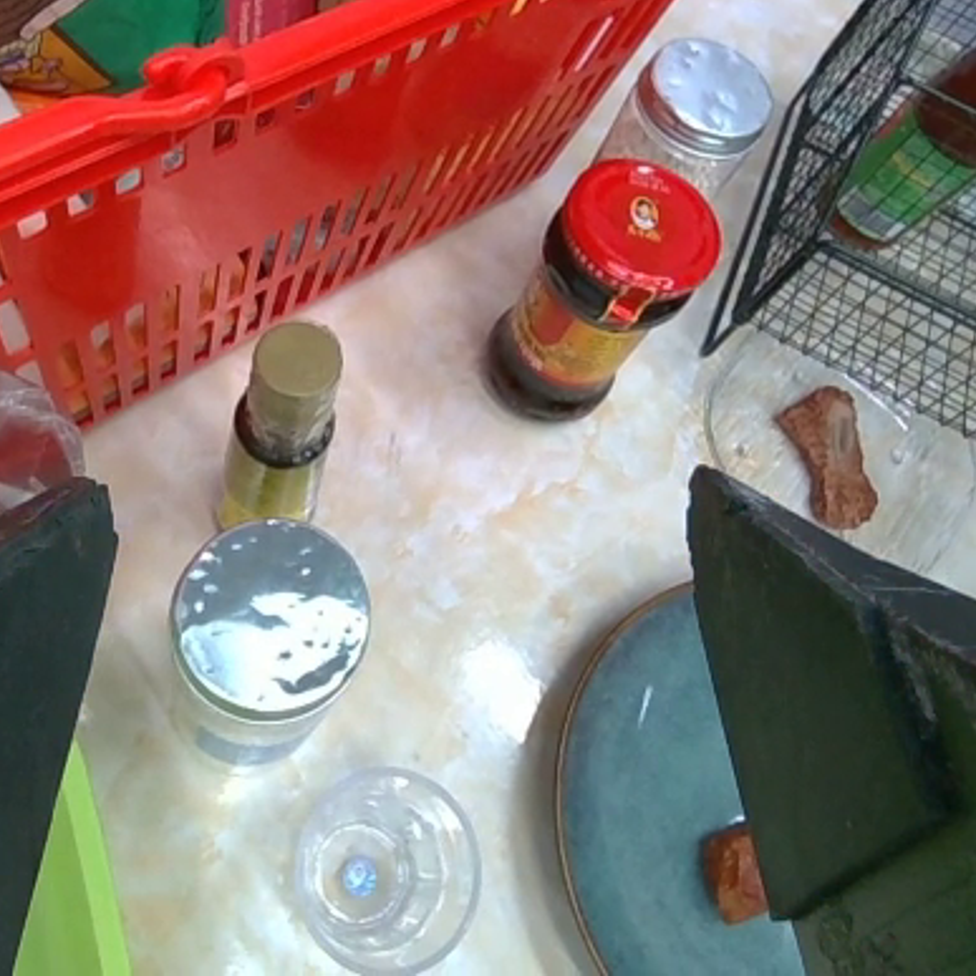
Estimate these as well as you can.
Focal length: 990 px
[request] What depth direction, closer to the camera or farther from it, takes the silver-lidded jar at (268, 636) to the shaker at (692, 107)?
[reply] farther
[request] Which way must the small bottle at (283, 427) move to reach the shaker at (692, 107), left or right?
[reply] right
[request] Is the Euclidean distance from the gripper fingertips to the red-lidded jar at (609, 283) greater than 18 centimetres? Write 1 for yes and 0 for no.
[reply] 1
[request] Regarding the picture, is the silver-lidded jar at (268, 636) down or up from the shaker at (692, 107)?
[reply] down
